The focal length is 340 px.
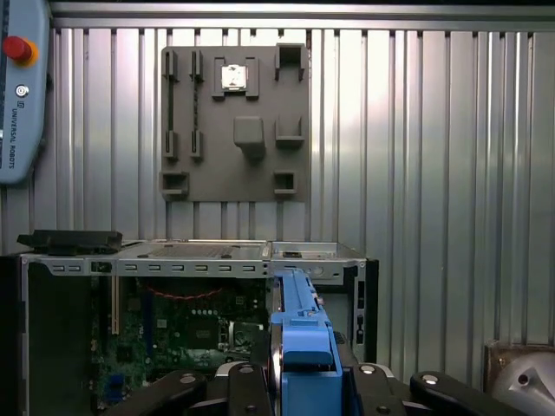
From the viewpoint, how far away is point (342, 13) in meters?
0.485

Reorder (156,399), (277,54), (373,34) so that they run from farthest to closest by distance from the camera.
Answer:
(373,34), (277,54), (156,399)

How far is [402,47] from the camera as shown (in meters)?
0.486

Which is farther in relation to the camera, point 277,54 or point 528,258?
point 528,258

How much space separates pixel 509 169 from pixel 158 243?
50.0cm

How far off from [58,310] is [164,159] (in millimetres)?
224

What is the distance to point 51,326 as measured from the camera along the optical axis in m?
0.375

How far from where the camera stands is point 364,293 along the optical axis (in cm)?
32.3

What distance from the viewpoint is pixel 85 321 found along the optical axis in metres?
0.462

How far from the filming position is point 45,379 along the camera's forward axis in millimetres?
363

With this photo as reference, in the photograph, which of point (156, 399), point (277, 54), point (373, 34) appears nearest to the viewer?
point (156, 399)

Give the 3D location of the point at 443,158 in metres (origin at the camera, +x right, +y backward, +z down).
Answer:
(0.238, -0.488, -0.078)

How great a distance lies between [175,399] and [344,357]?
0.202ft

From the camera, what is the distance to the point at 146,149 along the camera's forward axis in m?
0.485

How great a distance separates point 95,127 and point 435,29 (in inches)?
19.89

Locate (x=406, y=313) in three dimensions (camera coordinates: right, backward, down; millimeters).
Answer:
(186, -492, 145)

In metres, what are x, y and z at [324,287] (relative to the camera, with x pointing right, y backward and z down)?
(0.046, -0.331, 0.072)

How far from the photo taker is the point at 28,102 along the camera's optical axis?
0.448 m

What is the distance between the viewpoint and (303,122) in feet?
1.561

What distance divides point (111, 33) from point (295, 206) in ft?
1.183

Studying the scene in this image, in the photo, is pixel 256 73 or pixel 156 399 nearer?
pixel 156 399

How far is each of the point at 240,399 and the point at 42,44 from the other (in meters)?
0.540

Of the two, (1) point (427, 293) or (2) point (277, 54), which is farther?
(1) point (427, 293)
